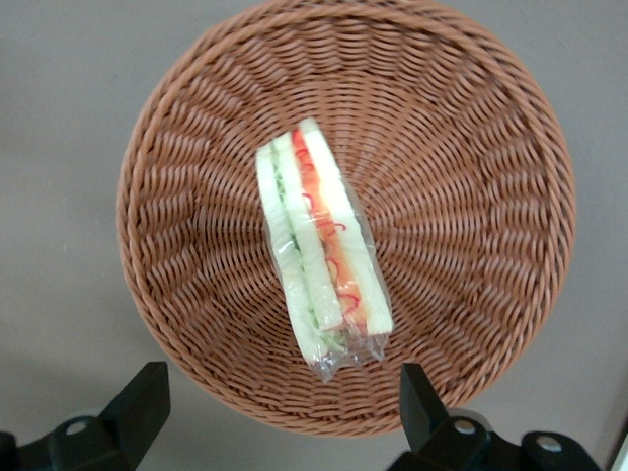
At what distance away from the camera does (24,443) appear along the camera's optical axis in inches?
13.76

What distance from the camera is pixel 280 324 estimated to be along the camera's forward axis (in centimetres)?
30.6

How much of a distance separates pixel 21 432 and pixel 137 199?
26.6cm

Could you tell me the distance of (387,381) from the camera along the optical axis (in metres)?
0.297

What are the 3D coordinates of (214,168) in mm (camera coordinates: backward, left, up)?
(-285, 72, 48)

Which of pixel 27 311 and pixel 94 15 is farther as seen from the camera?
pixel 27 311

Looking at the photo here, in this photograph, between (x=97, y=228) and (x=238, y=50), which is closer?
(x=238, y=50)

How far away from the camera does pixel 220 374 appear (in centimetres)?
27.9

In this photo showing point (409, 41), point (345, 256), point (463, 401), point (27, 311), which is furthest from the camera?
point (27, 311)

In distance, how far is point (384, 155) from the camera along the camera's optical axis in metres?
0.279

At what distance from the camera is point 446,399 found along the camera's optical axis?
0.269m

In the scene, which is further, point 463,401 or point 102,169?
point 102,169

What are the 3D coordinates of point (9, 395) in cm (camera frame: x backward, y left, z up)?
(-34.1, 26.6, -14.0)

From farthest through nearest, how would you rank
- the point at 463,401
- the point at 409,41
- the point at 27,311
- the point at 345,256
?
1. the point at 27,311
2. the point at 463,401
3. the point at 409,41
4. the point at 345,256

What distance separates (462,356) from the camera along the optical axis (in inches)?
11.00

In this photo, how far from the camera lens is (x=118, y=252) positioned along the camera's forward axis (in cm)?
31.4

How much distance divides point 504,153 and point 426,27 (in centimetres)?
9.5

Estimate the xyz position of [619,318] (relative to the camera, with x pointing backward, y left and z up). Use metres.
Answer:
(-0.313, -0.247, -0.067)

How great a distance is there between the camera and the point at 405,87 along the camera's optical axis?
273 millimetres

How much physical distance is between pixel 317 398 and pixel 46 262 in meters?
0.243

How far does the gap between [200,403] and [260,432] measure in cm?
5.9

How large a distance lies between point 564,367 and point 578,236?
111 millimetres

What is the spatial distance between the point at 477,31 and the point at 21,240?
1.179 feet
